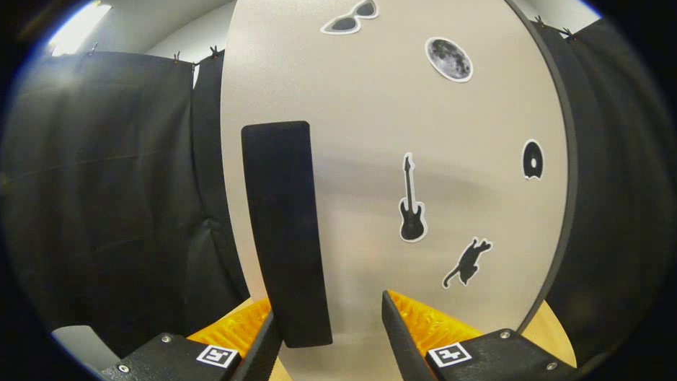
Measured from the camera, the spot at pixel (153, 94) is 75 cm away.
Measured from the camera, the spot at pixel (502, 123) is 15 cm away.
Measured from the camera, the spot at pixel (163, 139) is 81 cm away.
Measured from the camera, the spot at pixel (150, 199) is 74 cm away.
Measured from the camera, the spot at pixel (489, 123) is 15 cm away.
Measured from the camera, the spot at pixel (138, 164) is 71 cm away.
